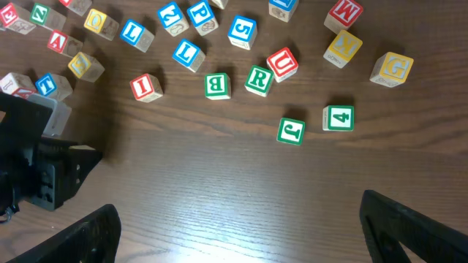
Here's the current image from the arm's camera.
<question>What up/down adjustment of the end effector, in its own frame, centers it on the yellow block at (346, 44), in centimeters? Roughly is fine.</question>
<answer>The TCP, moving up or down in gripper coordinates to center on the yellow block at (346, 44), needs to go 5 centimeters up.</answer>
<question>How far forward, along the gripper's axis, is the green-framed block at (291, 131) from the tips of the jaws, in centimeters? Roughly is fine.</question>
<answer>Depth-wise, along the approach, the green-framed block at (291, 131) lies in front of the fingers by 20 centimeters.</answer>
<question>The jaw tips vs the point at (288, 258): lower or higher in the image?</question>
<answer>The jaw tips are higher in the image.</answer>
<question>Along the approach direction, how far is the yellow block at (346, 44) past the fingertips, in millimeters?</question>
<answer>Projected onto the approach axis, the distance from the fingertips to the yellow block at (346, 44) comes to 233 millimeters.</answer>
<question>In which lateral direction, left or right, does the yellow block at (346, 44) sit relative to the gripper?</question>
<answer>To grasp the yellow block at (346, 44), the jaws have to slide right.</answer>
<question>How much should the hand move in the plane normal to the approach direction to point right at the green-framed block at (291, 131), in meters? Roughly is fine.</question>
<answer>In gripper coordinates, pointing the fingers straight at the green-framed block at (291, 131) calls for a shift of 0.07 meters right and 0.05 meters down.</answer>
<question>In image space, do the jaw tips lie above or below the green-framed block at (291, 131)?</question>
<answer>In the image, the jaw tips are below the green-framed block at (291, 131).</answer>
